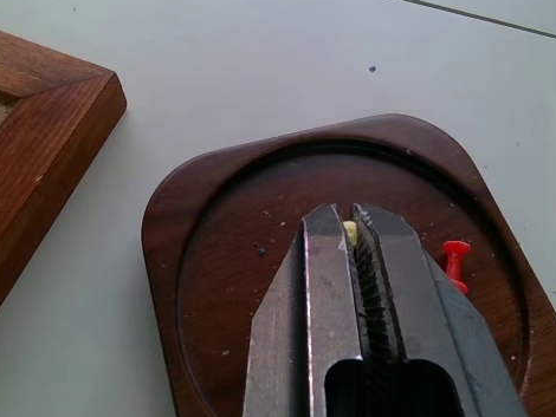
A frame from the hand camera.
Roughly how far is point 530,62 from point 309,106 in the actual scene? (Unit: inches) Tell me briefly.
Answer:
About 3.5 inches.
Can you tell how far point 95,252 is from the camera? (Unit: inches) Answer in a sentence.
Answer:
The camera is 5.0 inches from point 95,252.
does the camera sit more than 3 inches from the red pushpin
(yes/no)
Answer not visible if you can't see it.
Answer:
Yes
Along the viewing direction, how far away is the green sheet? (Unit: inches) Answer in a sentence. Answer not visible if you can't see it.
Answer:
not visible
